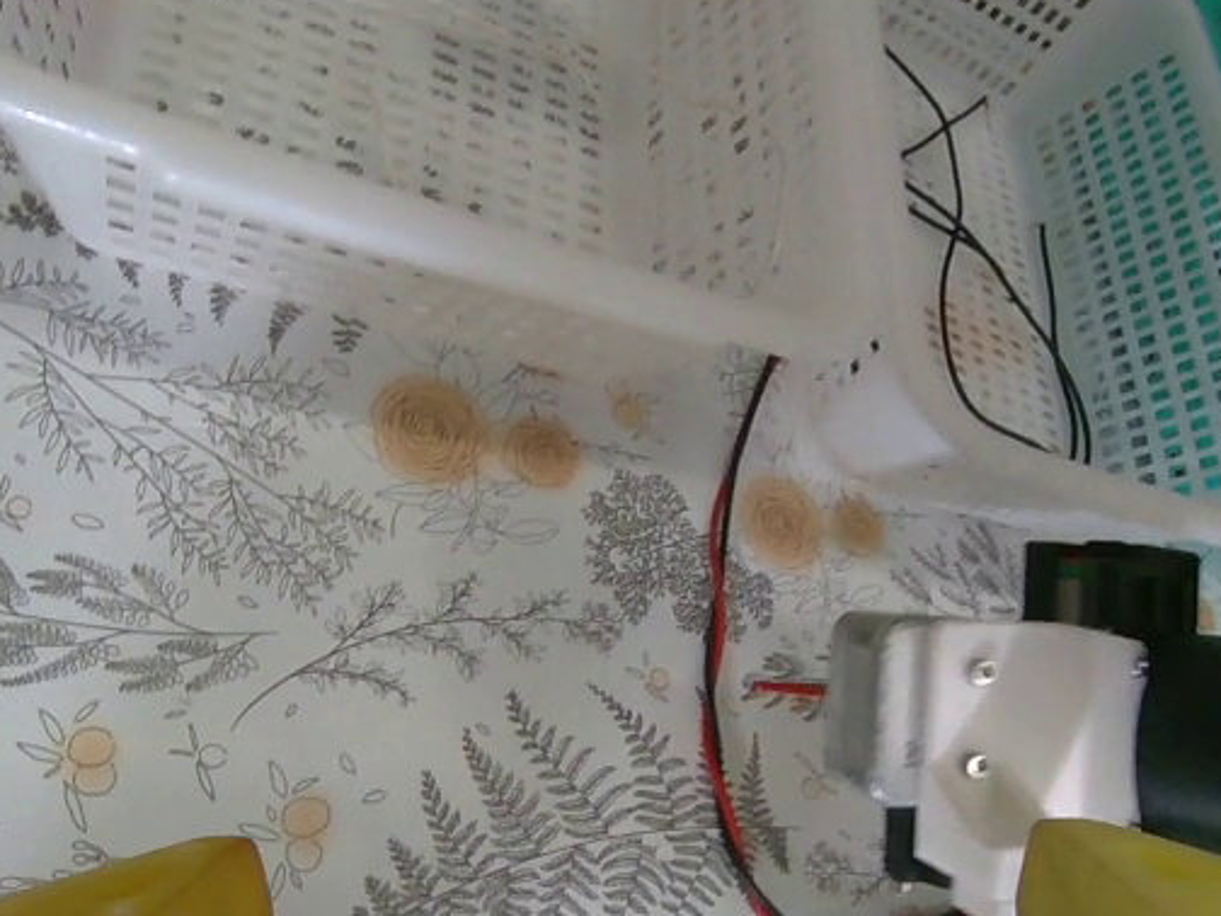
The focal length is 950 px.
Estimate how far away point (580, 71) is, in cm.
40.3
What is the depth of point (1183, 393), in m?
0.463
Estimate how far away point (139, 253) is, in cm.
27.1
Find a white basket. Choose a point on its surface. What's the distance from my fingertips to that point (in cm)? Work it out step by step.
Where the fingertips would meet: at (644, 875), depth ≈ 9.4 cm
White basket: at (582, 153), depth ≈ 38.9 cm
Forward = object depth - fingertip depth = 38.9 - 9.4 = 29.5 cm
Right of the fingertips ≈ -2.0 cm
Down from the fingertips ≈ -19.0 cm
Distance = √(forward² + right² + down²) = √(29.5² + (-2.0)² + (-19.0)²) = 35.1 cm
